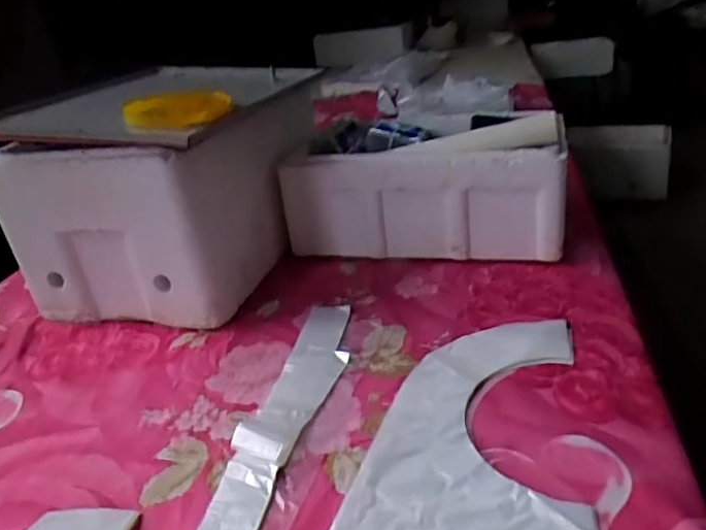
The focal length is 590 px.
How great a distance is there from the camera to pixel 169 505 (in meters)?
0.49

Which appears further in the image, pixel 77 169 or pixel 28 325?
pixel 28 325

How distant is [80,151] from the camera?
0.64 metres

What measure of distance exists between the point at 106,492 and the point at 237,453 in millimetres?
116

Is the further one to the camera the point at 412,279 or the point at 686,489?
the point at 412,279

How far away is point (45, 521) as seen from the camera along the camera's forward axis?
1.575 ft

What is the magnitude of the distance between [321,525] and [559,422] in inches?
9.11

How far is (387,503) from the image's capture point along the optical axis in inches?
18.58

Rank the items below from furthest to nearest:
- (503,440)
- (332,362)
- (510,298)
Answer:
(510,298), (332,362), (503,440)

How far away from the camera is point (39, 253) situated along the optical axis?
0.73 meters

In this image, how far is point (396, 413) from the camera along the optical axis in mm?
550

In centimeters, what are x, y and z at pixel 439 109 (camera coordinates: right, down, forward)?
(27.2, -48.6, 183.8)

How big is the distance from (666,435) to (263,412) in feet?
1.20

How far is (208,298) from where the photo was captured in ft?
2.39

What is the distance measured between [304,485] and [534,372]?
0.842 feet

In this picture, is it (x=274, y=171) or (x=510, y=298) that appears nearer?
(x=510, y=298)

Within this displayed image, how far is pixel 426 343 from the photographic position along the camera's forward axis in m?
0.65

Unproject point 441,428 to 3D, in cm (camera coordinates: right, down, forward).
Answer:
(8.1, 15.0, 53.7)

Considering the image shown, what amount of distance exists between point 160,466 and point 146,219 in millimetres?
291

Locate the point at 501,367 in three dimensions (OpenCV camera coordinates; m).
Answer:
(0.153, 0.106, 0.604)

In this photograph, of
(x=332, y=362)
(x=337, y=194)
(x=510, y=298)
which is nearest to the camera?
(x=332, y=362)

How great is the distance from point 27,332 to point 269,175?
37.5 cm

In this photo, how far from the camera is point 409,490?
0.48 meters
